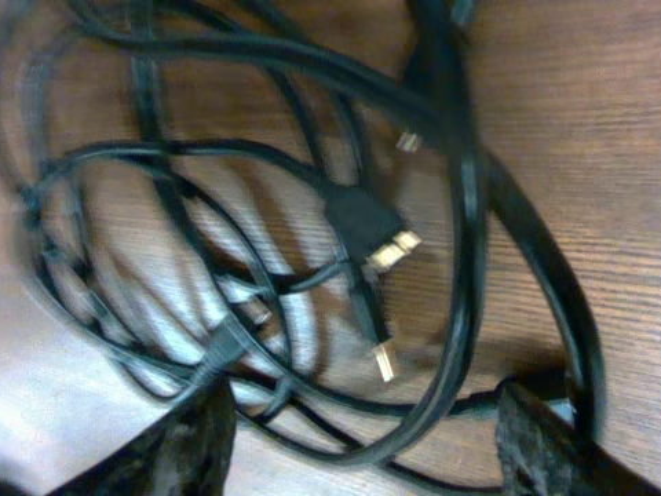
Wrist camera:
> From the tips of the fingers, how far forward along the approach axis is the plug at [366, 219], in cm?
6.7 cm
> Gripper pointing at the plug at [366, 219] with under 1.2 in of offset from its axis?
yes
